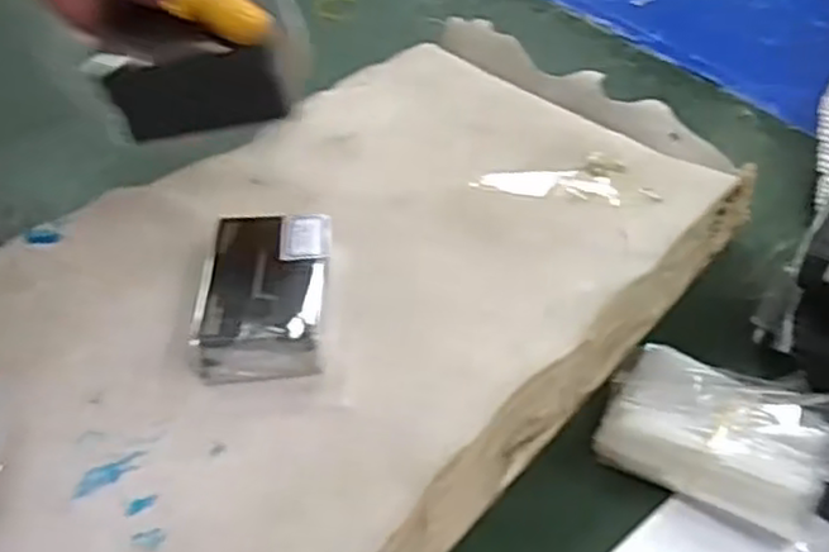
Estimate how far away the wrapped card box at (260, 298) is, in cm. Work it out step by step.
Edges: (260, 215), (260, 380)
True size: about 8.1 cm
Apparent size = 380 - 215 = 165 px
Focal length: about 850 px
Depth = focal length * true size / apparent size = 850 * 8.1 / 165 = 41.7 cm
